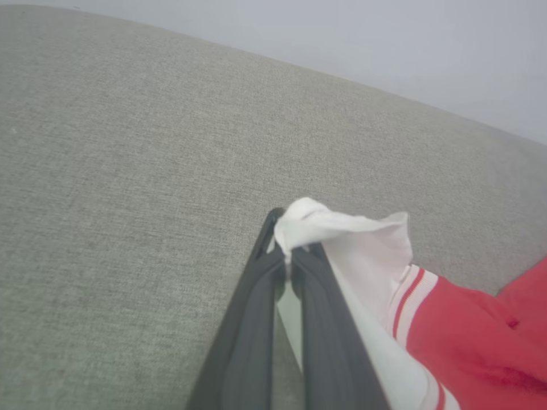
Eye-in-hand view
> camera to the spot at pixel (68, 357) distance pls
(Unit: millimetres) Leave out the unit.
129
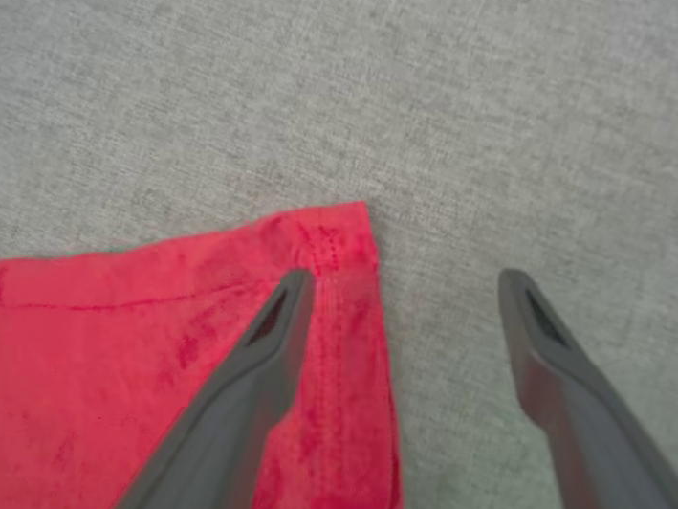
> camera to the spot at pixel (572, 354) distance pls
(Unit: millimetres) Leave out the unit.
76
